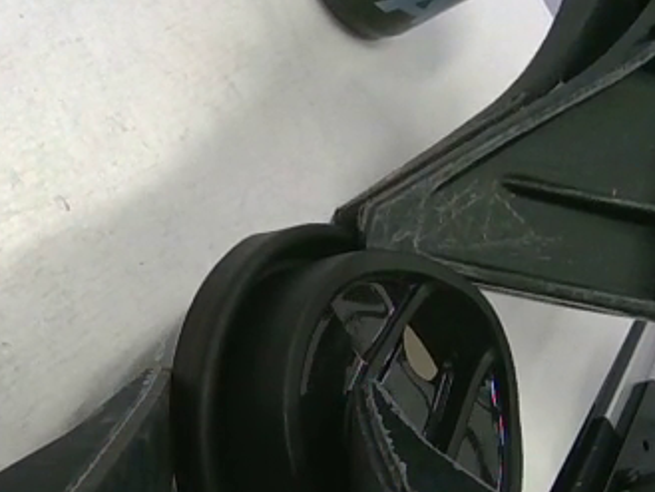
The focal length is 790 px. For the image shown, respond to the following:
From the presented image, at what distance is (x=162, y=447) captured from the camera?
127 millimetres

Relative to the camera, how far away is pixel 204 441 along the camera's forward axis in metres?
0.131

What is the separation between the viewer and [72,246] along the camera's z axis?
9.32 inches

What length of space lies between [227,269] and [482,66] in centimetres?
33.8

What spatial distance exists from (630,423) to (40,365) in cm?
32.0

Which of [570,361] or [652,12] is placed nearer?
[652,12]

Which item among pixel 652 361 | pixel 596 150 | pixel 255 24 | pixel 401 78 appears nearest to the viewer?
pixel 596 150

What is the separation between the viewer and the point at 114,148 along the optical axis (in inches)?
10.22

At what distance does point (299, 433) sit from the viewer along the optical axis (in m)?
0.130

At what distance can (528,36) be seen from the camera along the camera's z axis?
0.502m

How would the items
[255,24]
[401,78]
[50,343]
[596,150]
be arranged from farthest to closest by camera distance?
[401,78] → [255,24] → [50,343] → [596,150]

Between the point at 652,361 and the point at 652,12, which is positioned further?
the point at 652,361

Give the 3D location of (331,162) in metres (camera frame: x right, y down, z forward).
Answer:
(0.001, -0.035, 0.333)

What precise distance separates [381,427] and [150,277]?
0.156 metres

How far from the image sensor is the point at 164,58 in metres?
0.289

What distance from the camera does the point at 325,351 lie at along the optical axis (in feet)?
0.458

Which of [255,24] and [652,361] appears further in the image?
[652,361]

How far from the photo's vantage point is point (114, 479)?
3.68 inches

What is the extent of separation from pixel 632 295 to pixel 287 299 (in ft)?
0.293

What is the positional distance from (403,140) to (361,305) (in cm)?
23.5

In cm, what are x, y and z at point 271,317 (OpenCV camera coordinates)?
(-1.0, 1.3, 13.8)

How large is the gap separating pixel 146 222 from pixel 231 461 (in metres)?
0.140

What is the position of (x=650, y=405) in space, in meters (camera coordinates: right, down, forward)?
(0.178, 0.088, 0.436)
